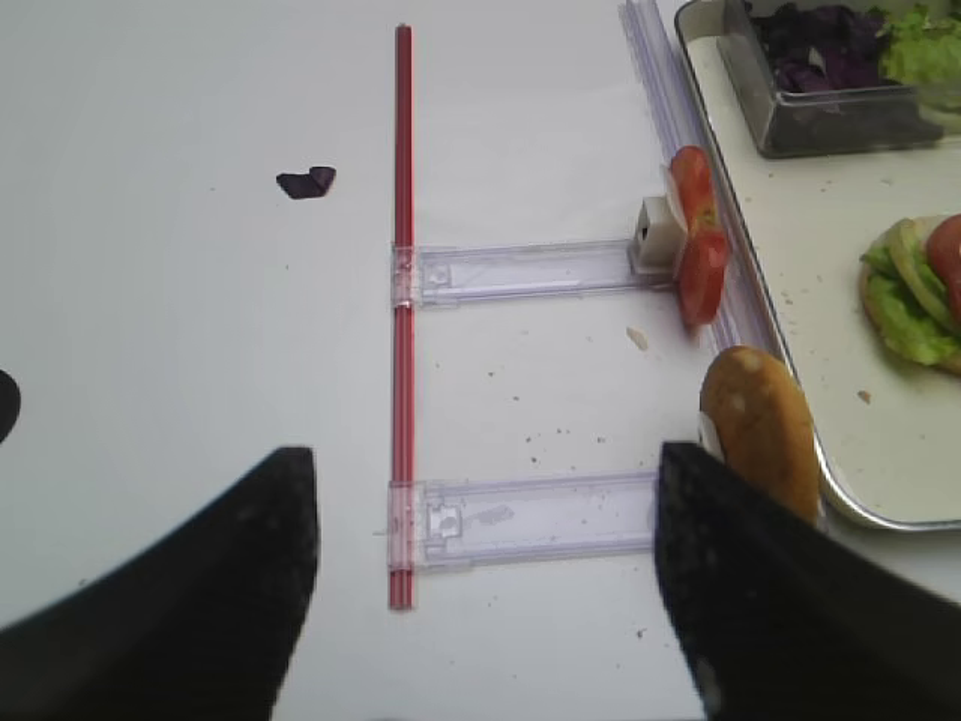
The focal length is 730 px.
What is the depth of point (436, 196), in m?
0.443
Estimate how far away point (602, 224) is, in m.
0.426
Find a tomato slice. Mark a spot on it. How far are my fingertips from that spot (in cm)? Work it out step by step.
Where the fingertips would meet: pixel (488, 494), depth ~ 12.1 cm
Tomato slice: pixel (701, 269), depth ~ 34.7 cm
Forward = object depth - fingertip depth = 34.7 - 12.1 = 22.6 cm
Right of the fingertips ~ 10.2 cm
Down from the fingertips ~ -5.4 cm
Distance = sqrt(forward**2 + right**2 + down**2) = sqrt(22.6**2 + 10.2**2 + (-5.4)**2) = 25.4 cm
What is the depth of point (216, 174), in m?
0.459
